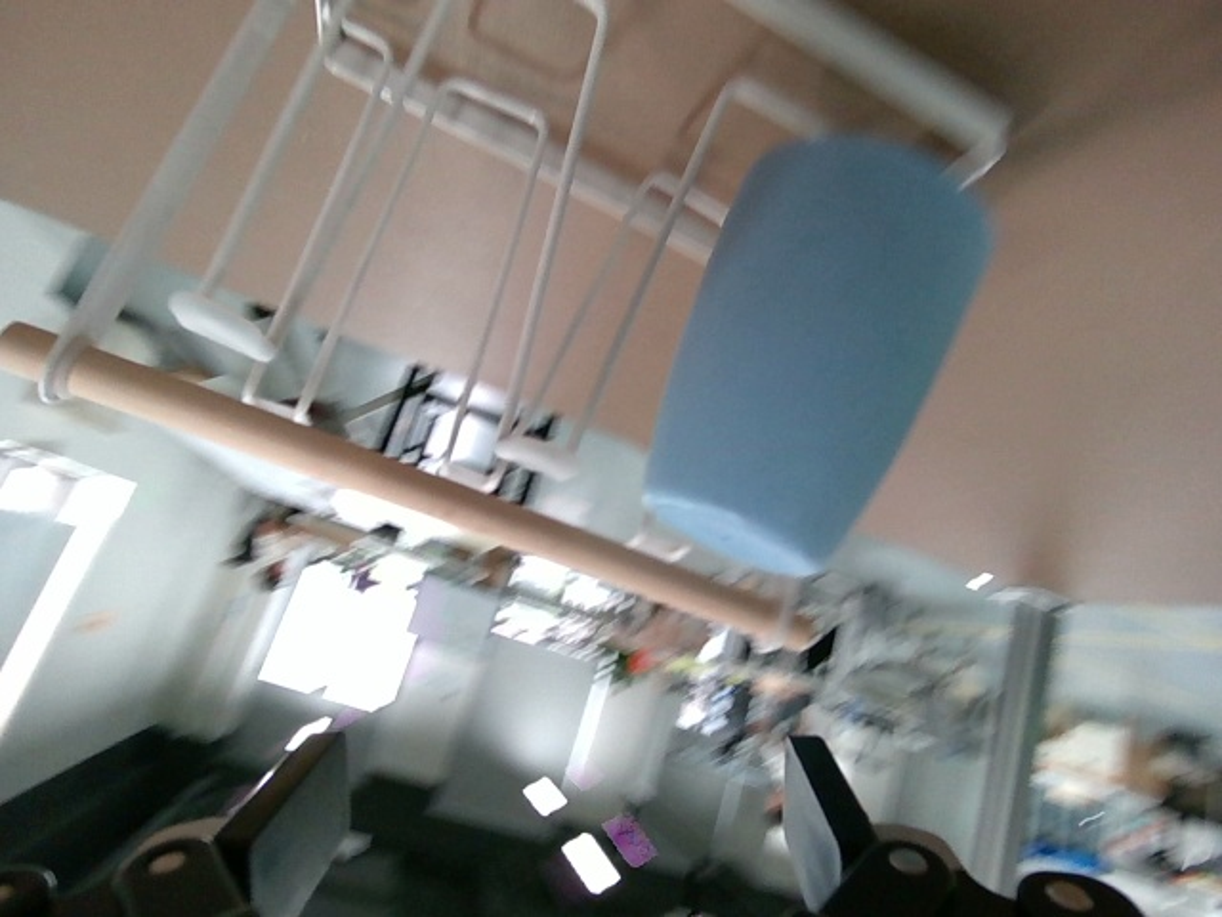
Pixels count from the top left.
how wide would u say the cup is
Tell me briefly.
6.7 centimetres
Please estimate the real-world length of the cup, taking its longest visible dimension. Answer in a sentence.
That's around 11.5 centimetres.
